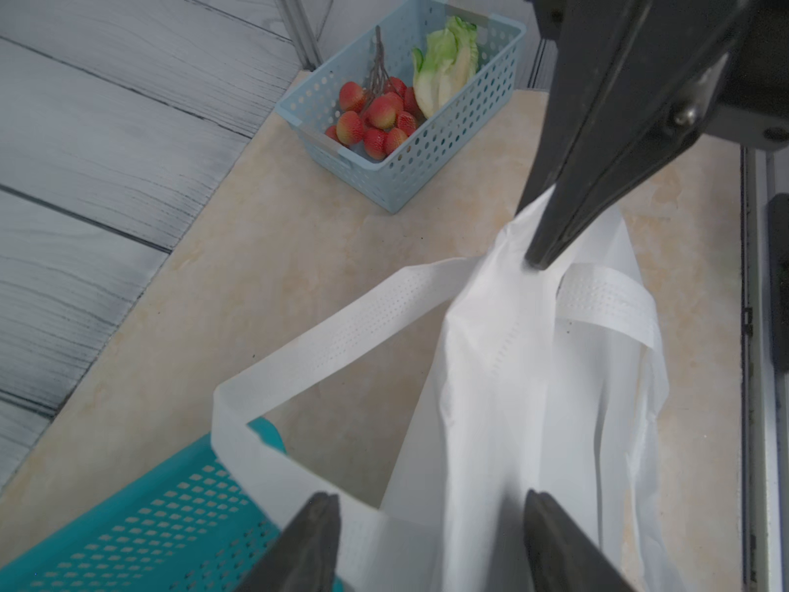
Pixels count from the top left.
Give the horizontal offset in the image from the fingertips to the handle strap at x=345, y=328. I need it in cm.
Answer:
Best guess: 3.4 cm left.
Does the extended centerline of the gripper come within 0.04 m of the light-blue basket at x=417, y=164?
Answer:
no
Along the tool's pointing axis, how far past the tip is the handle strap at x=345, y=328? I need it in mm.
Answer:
Estimated 71 mm.
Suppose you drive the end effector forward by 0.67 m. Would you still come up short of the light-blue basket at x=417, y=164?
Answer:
no
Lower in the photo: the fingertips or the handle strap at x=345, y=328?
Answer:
In the photo, the fingertips appear lower than the handle strap at x=345, y=328.
